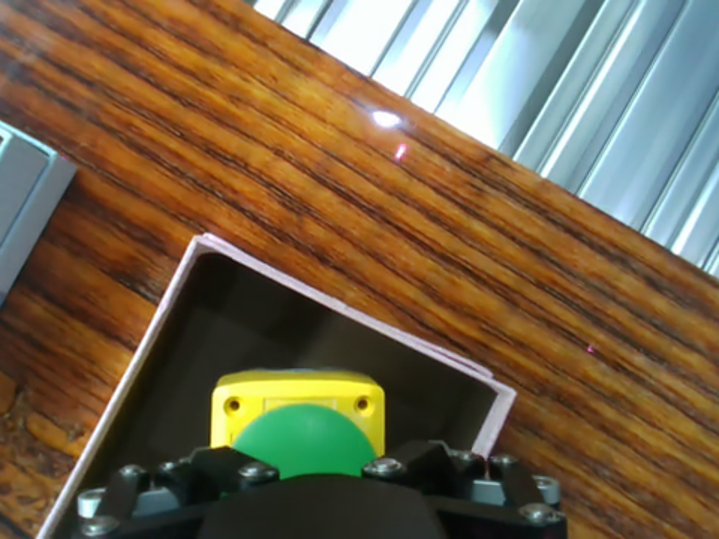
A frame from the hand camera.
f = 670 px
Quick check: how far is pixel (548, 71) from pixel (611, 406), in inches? 7.0 inches
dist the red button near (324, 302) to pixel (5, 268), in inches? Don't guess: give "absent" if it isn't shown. absent
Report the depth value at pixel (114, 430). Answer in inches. 12.3 inches
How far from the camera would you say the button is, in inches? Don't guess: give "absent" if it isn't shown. 9.1 inches
